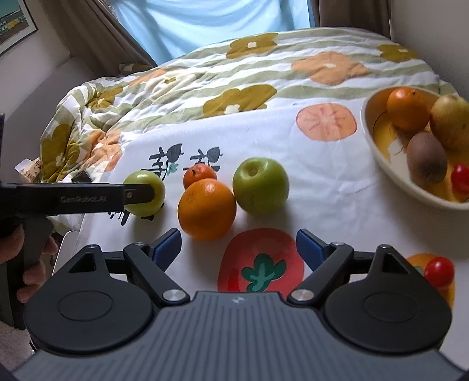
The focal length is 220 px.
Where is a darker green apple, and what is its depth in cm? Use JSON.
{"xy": [260, 185], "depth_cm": 18.5}
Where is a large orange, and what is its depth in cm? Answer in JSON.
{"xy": [206, 209], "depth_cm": 18.7}
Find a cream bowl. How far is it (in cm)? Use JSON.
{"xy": [377, 152], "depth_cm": 17.5}
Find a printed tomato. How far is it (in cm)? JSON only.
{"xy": [260, 260], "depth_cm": 18.5}
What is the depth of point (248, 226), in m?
0.210
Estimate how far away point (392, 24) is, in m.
0.814
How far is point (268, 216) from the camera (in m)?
0.211
